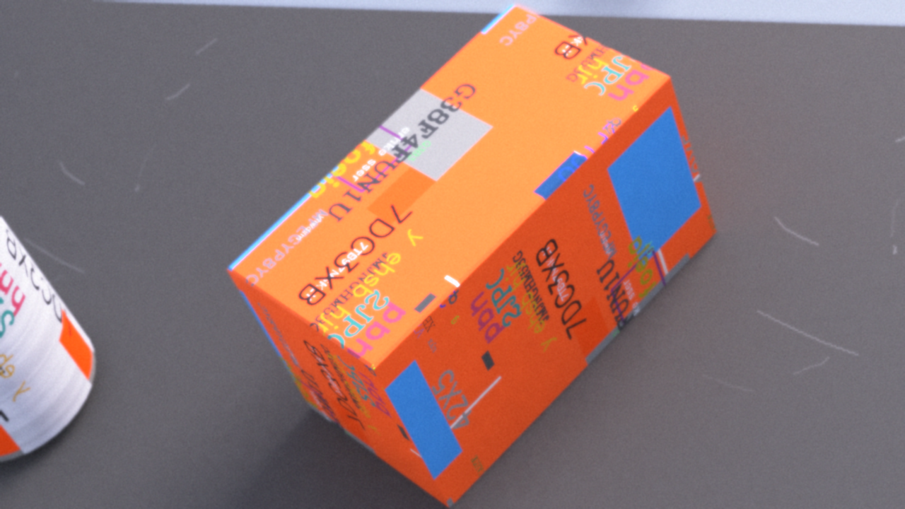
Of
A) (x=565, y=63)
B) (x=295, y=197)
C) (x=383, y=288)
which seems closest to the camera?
(x=383, y=288)

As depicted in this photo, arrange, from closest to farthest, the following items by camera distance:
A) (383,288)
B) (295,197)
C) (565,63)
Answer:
(383,288), (565,63), (295,197)

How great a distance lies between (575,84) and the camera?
1.857ft

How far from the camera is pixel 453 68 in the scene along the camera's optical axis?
1.924 ft

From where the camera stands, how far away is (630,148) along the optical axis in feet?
1.832

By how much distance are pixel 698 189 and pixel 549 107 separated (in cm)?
6.0

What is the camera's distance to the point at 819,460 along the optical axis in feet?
1.785

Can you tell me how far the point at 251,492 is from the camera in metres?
0.598

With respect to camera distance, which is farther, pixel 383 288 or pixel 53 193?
pixel 53 193

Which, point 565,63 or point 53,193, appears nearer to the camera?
point 565,63

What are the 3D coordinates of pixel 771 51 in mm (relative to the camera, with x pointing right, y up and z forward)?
(109, 69, 653)

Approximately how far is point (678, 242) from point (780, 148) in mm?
55

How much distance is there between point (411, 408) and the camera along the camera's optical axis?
0.538 metres

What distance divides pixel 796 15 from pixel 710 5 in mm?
98

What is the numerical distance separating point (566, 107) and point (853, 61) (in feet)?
0.423

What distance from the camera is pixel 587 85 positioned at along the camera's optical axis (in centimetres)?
56.4

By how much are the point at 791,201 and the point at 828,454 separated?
9.7cm

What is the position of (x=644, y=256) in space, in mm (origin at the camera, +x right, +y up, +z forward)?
(59, -1, 586)

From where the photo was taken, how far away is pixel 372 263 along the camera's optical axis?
21.41 inches

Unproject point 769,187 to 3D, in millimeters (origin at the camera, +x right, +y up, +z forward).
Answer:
(102, 21, 615)

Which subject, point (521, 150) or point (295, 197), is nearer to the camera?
point (521, 150)

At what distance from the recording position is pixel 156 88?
2.424 ft

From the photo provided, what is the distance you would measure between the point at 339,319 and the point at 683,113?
171 mm
